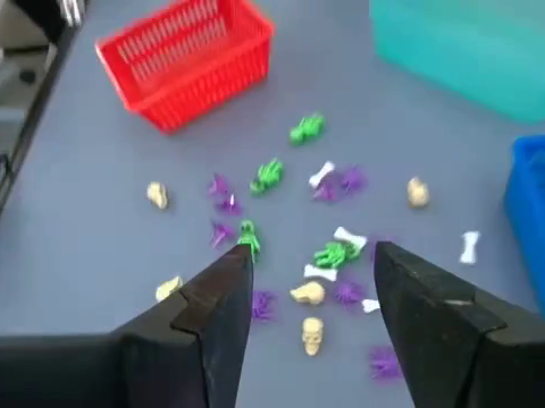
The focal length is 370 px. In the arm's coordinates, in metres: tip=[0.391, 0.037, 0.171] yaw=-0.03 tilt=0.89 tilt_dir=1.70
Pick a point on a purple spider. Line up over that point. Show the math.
Purple spider: pixel (383, 357)
Spot straight below the gripper: (337, 350)
Offset right in the image ≈ 0.030 m
Offset up in the image ≈ -0.006 m
Image right, in the arm's axes = (cos(yaw), sin(yaw)) = (cos(-0.03), sin(-0.03)) = (1.000, -0.030)
Image up, in the arm's axes = (-sin(yaw), cos(yaw)) = (0.030, 1.000)
Move = offset right × image right + offset up × image up = 0.030 × (1.000, -0.030) + (-0.006) × (0.030, 1.000) = (0.030, -0.007) m
New position = tip + move = (0.391, 0.037) + (0.030, -0.007) = (0.421, 0.030) m
Distance to move = √(0.030² + (-0.007)²) = 0.031 m
Lined up before moving (within 0.02 m)? 0.031 ≥ 0.02, so no
